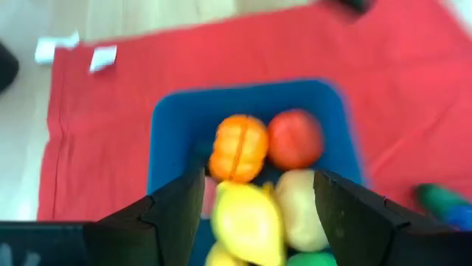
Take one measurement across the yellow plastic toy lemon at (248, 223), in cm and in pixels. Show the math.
Actual size ≈ 4.6 cm
Edges: (211, 223), (282, 223)
Apparent size = 282 - 211 = 71 px
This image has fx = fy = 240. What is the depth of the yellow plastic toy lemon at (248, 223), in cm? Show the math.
Depth = focal length × actual size / apparent size = 240 × 4.6 / 71 = 15.5 cm
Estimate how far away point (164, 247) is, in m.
0.062
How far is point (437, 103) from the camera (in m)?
0.218
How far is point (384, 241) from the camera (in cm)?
6.0
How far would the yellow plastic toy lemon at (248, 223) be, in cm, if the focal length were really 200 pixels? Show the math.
Depth = focal length × actual size / apparent size = 200 × 4.6 / 71 = 13.0 cm
